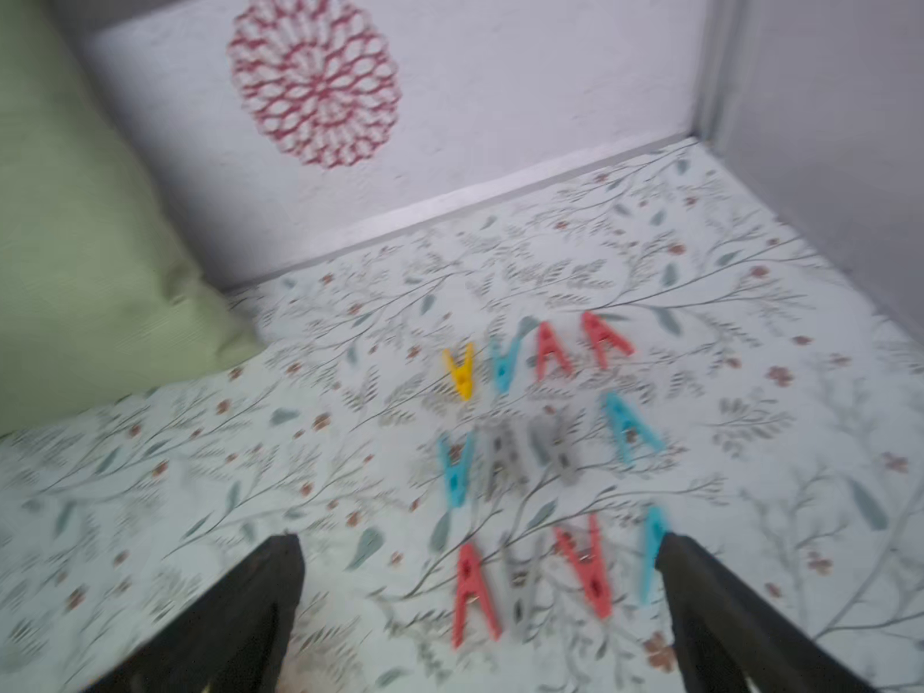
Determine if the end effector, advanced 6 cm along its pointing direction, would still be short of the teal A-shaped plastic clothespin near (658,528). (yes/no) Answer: yes
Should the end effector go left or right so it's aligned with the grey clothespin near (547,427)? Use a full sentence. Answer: Aligning the TCP with the grey clothespin near (547,427) requires a shift to the right.
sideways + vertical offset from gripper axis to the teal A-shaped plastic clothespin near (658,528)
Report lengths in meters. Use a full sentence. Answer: The gripper should go 0.121 m to the right and 0.137 m down.
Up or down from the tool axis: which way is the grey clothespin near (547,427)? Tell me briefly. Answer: It's down in the gripper's frame.
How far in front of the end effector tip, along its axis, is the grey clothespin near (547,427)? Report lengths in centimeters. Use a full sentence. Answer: Along the gripper's pointing direction, the grey clothespin near (547,427) lies ahead of the fingertips by 19.7 cm.
